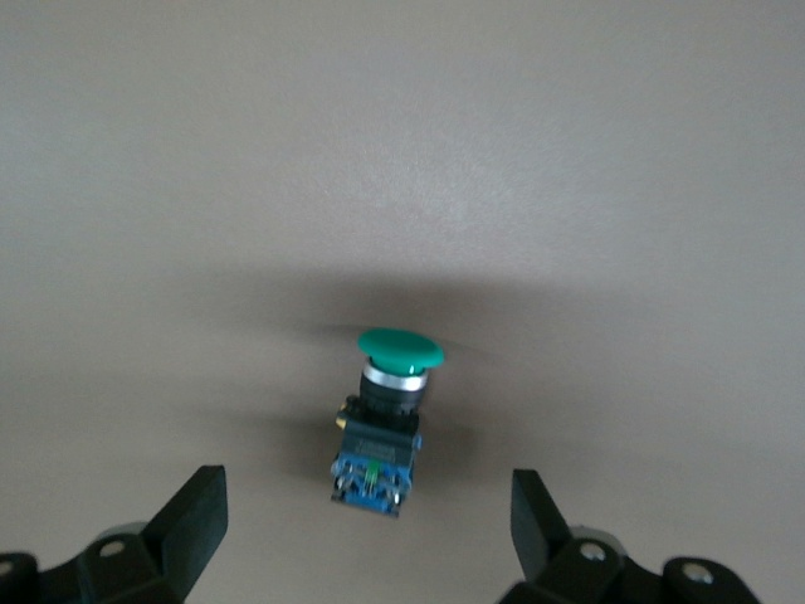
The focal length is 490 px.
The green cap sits 21 cm from the camera.
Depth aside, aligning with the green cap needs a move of 1 cm to the right and 3 cm up.
